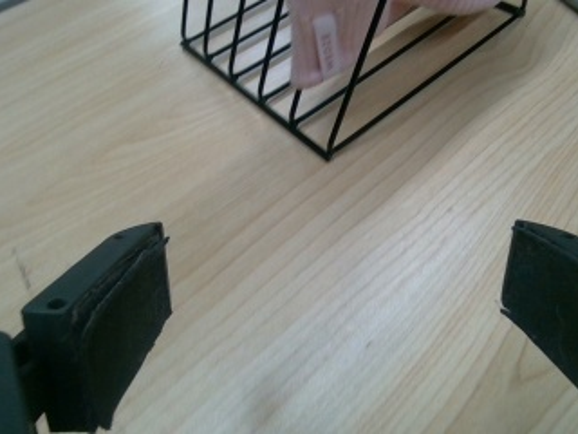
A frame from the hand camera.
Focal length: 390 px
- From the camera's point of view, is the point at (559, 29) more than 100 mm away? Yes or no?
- yes
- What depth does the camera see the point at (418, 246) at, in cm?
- Maybe 18 cm.
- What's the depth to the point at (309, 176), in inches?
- The point at (309, 176) sits about 8 in away.
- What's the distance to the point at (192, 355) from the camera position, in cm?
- 17 cm from the camera.
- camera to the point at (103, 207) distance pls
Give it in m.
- It's roughly 0.22 m from the lens.
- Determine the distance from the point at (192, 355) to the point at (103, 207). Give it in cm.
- The distance is about 10 cm.
